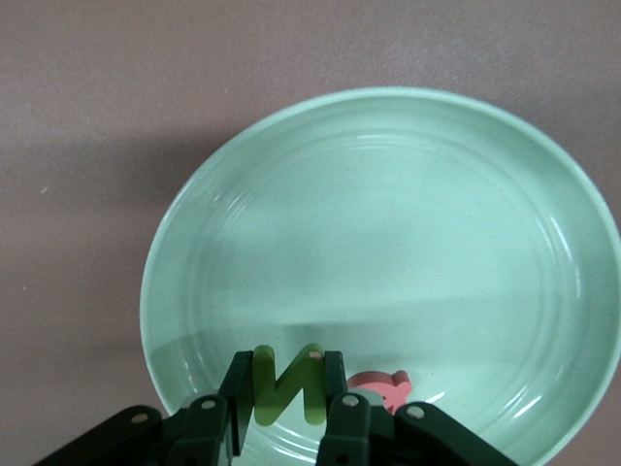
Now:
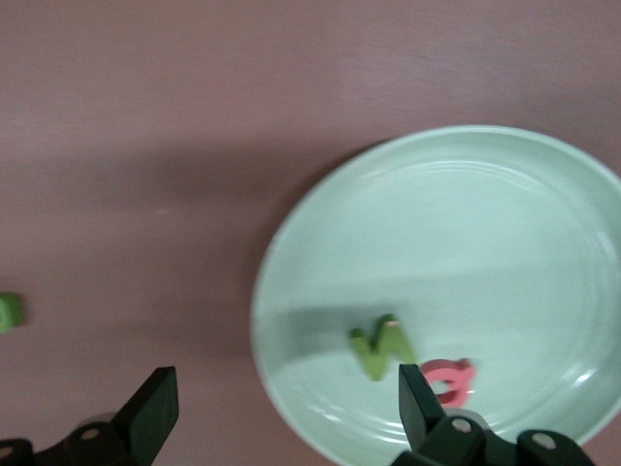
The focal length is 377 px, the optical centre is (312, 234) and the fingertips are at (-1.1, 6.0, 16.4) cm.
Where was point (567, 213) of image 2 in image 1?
[519, 201]
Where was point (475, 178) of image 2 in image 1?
[412, 157]
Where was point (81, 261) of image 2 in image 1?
out of view
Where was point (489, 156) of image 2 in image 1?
[425, 130]
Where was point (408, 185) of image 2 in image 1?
[330, 165]
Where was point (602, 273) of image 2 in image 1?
[561, 275]
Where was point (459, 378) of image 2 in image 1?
[392, 394]
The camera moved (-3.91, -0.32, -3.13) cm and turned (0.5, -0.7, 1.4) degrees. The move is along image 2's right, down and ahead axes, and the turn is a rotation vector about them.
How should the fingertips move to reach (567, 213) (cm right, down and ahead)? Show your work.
Match in image 1: (519, 201)
Lens distortion: small
Without the rotation = (519, 201) rotated by (-0.5, 0.7, -1.4) degrees = (524, 199)
Parallax in x = 524 - 567 = -43 px
Pixels from centre = 524 - 312 = 212 px
Depth = (focal length * move right - pixels from centre * move ahead) / parallax = (377 * (-3.91) - 212 * (-3.13)) / (-43) = (-1474.07 - (-663.56)) / (-43) = -810.51 / (-43) = 18.8 cm
Right of the camera ≈ 12.9 cm
Down from the camera ≈ -1.1 cm
From the fingertips = (right, down, depth) - fingertips = (12.9, -1.1, 18.8) - (-1.1, 6.0, 16.4) = (14.0, -7.1, 2.4) cm
Would closing now pinch that exact spot? no
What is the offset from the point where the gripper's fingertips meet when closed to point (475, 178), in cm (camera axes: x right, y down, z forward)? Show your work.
Match in image 1: (412, 157)
Lens distortion: small
Without the rotation = (412, 157) rotated by (-0.5, 0.7, -1.4) degrees = (415, 158)
Parallax in x = 415 - 475 = -60 px
Pixels from centre = 415 - 312 = 103 px
Depth = (focal length * move right - pixels from centre * move ahead) / parallax = (377 * (-3.91) - 103 * (-3.13)) / (-60) = (-1474.07 - (-322.39)) / (-60) = -1151.68 / (-60) = 19.2 cm
Right of the camera = (x - centre x) * depth / focal length = (475 - 312) * 19.2 / 377 = 8.3 cm
Down from the camera = (y - centre y) * depth / focal length = (178 - 234) * 19.2 / 377 = -2.9 cm
From the fingertips = (right, down, depth) - fingertips = (8.3, -2.9, 19.2) - (-1.1, 6.0, 16.4) = (9.4, -8.9, 2.8) cm
Would closing now pinch that exact spot? no
